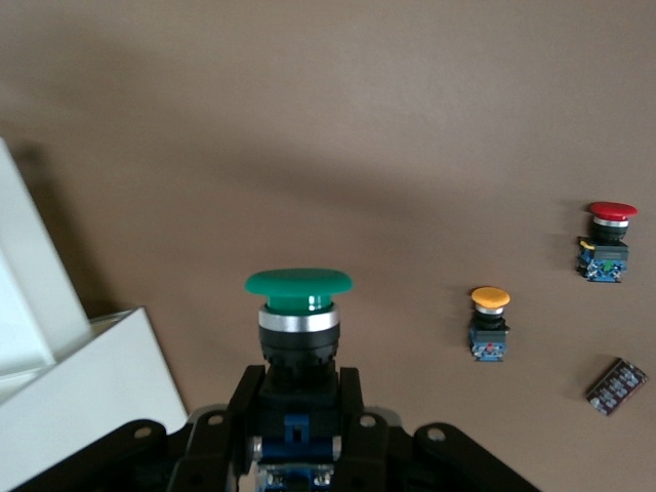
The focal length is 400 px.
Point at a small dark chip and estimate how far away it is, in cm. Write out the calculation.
Location: (615, 385)
Edge pixels: (594, 407), (635, 366)
Size in the image = √((635 - 594)² + (407 - 366)²) = 58 px
True size ≈ 6.4 cm
Distance = focal length · true size / size in the image = 400 · 6.4 / 58 = 44.1 cm
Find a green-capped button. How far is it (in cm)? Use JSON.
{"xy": [298, 290], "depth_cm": 15.9}
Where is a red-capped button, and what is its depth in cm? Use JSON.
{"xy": [607, 241], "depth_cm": 39.7}
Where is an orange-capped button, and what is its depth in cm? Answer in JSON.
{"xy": [491, 323], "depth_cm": 43.4}
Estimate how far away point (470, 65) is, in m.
0.388
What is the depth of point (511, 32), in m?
0.376
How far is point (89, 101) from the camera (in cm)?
45.0
